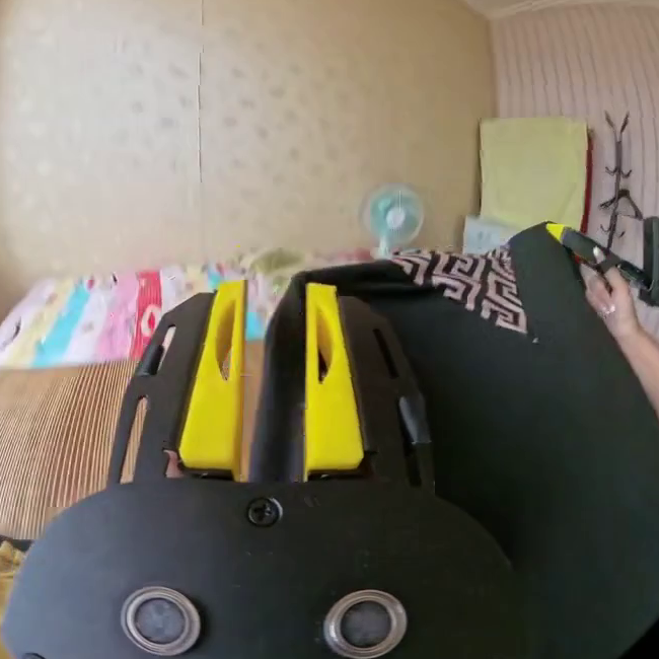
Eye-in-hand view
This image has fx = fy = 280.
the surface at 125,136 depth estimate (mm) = 969
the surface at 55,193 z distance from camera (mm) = 911
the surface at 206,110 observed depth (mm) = 1098
